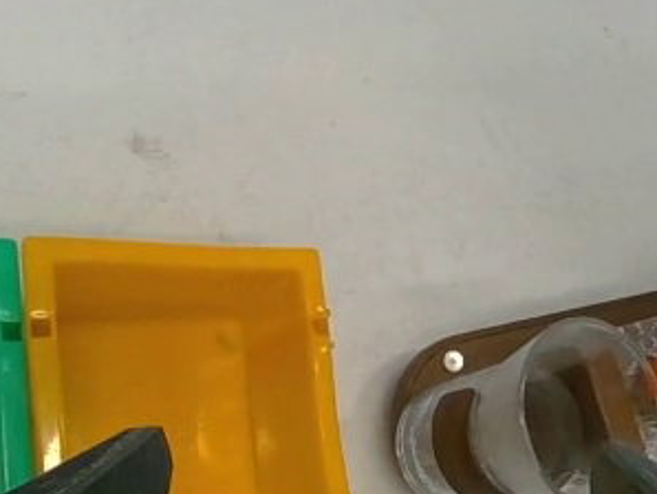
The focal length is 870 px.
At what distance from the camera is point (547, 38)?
594 mm

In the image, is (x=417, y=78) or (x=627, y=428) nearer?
(x=627, y=428)

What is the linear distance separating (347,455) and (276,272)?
0.124m

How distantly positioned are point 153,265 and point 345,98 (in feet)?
0.663

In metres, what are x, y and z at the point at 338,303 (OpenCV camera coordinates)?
(0.006, 0.031, 0.465)

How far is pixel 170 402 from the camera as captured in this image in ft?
1.339

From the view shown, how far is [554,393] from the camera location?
1.299ft

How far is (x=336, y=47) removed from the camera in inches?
20.29

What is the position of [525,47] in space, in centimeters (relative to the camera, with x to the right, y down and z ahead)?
(13.1, -13.1, 58.3)

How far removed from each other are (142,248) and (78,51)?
5.86 inches

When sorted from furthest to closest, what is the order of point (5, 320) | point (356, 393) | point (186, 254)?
point (356, 393)
point (186, 254)
point (5, 320)

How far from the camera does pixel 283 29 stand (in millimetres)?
504

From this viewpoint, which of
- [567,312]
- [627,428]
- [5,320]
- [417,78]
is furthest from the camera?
[417,78]

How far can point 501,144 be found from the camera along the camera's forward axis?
54.8 centimetres

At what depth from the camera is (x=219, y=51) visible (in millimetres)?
482

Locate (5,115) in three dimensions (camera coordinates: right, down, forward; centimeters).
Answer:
(-14.8, -5.9, 42.3)

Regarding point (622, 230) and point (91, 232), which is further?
point (622, 230)

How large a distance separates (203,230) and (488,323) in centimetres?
17.3

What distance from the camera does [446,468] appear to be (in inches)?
15.02

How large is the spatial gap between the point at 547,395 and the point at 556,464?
1.27 inches

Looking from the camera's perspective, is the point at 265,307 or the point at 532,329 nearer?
the point at 265,307

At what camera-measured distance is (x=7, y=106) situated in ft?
1.393

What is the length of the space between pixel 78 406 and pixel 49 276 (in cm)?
8.8
